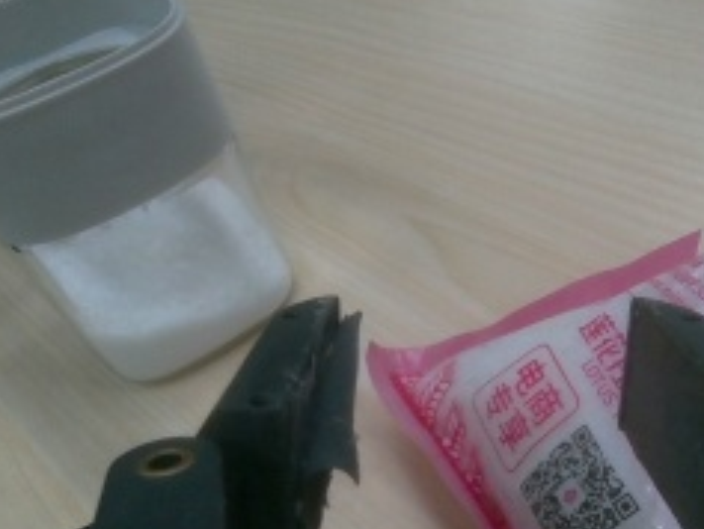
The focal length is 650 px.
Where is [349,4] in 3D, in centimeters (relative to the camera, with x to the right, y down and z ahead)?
(-0.1, -16.6, 42.6)

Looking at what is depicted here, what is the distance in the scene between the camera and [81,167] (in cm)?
16.3

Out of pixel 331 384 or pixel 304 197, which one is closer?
pixel 331 384

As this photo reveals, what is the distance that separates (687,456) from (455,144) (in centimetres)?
23.1

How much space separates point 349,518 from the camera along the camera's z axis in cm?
17.6

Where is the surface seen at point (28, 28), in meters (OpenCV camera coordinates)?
(-0.094, -0.069, 0.203)

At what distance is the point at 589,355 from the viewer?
13.8cm

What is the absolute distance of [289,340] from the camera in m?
0.09

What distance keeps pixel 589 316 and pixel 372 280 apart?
0.10m

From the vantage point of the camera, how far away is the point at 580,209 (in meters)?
0.24

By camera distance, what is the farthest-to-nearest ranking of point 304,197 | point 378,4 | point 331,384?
point 378,4 → point 304,197 → point 331,384

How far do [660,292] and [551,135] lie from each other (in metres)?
0.15

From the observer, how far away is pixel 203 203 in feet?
0.65

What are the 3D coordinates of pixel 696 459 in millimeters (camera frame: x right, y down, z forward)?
(41, 23, 71)

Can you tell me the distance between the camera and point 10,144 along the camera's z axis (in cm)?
15.4

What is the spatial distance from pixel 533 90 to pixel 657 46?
72mm

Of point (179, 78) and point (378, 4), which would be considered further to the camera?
point (378, 4)

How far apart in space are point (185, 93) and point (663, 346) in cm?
13.6

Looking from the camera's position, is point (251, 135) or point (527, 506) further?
point (251, 135)

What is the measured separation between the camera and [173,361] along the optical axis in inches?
8.63

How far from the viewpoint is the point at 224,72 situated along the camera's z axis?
38.9 cm

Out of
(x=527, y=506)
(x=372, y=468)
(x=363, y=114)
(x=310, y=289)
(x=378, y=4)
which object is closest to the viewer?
(x=527, y=506)

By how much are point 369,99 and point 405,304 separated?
145 millimetres
